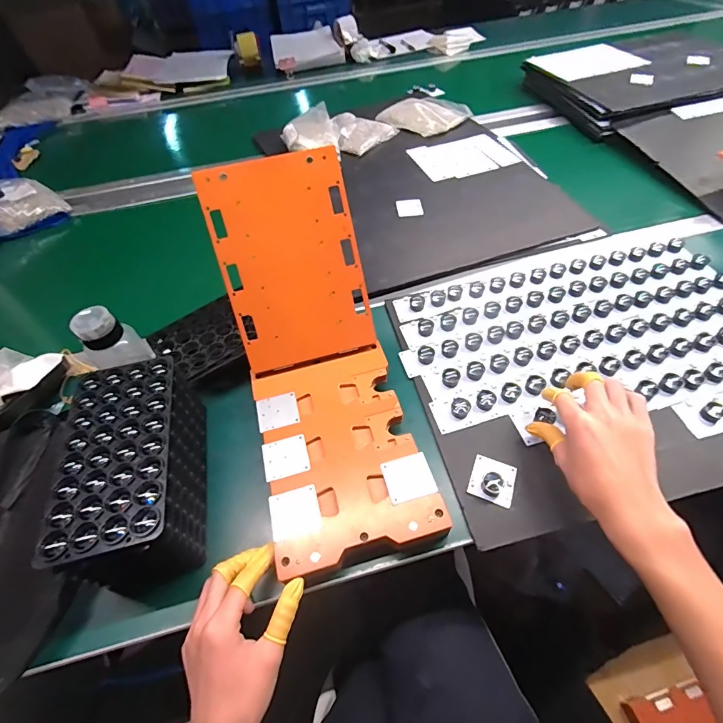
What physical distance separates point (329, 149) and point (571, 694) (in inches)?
37.54

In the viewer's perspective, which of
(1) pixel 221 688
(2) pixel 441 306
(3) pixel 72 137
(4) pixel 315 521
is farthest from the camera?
(3) pixel 72 137

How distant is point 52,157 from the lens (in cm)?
104.9

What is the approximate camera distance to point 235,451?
0.473 m

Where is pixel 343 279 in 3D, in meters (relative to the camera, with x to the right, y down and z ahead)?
(-0.022, -0.098, 0.474)

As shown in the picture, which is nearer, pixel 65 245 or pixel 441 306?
pixel 441 306

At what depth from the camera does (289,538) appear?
0.377 metres

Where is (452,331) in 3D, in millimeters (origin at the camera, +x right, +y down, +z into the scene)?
(128, -43, 554)

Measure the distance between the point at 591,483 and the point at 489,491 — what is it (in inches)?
3.88

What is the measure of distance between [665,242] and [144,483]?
2.572ft

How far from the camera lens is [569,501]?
41.3cm

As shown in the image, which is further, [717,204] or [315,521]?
[717,204]

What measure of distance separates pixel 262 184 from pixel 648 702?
1.039 metres

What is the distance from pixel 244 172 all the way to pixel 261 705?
498 mm

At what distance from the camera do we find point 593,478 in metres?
0.353

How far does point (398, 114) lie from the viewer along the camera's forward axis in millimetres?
921

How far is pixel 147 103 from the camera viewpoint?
1131 millimetres

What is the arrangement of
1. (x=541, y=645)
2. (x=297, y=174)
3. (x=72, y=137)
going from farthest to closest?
(x=72, y=137), (x=541, y=645), (x=297, y=174)

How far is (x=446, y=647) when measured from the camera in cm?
45.3

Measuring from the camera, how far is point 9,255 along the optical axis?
2.465 ft

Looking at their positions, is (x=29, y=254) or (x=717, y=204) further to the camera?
(x=29, y=254)

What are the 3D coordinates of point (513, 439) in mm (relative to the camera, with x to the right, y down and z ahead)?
(176, 90, 454)

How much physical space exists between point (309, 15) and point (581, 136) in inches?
73.39
